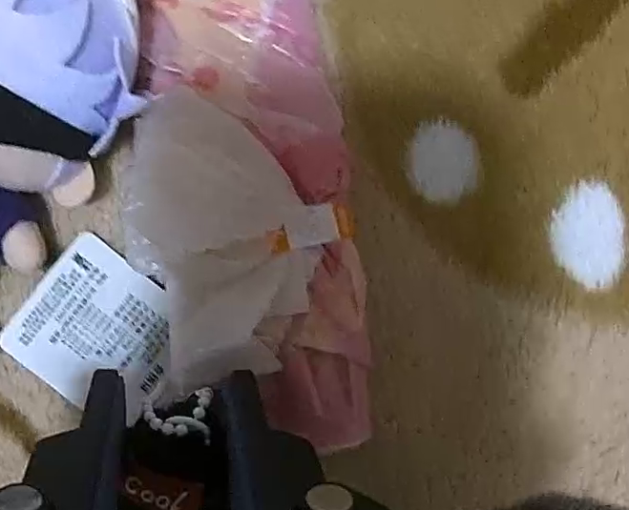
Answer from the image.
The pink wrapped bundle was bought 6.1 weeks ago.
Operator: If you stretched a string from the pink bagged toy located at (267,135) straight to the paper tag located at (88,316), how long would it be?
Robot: 6.8 centimeters
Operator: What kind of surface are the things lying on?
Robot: They are lying on a soft, fuzzy beige fabric with brown areas and white spots.
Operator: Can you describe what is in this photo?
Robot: A pink and off-white wrapped bundle lies on a soft beige and brown surface, with part of a lilac-haired plush toy and a white printed tag to its left. At the bottom, a dark gripper is around a black item with a string of white beads and the word "Cool" on it.
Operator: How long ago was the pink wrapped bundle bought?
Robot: 6.1 weeks ago
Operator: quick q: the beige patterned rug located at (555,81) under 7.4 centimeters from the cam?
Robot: no
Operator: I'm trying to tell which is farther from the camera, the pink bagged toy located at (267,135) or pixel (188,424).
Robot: the pink bagged toy located at (267,135)
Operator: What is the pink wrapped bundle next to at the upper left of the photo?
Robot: A lilac-haired plush toy
